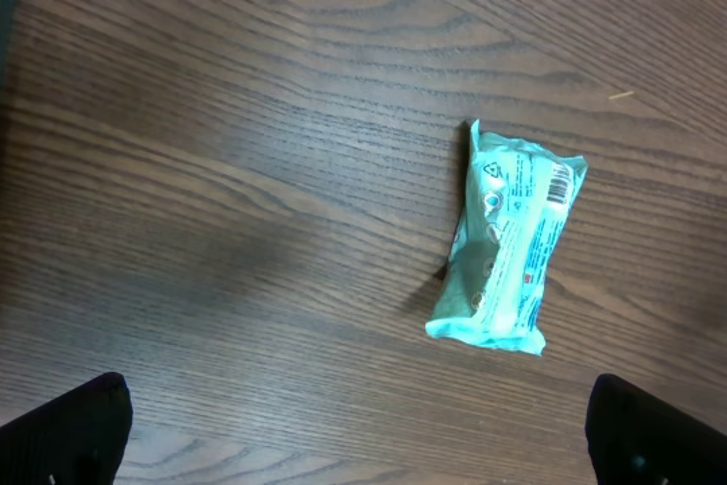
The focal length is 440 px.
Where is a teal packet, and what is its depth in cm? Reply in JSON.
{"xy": [525, 181], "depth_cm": 24.0}
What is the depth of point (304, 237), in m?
0.248
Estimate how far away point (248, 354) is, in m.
0.256
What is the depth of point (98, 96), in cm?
21.0
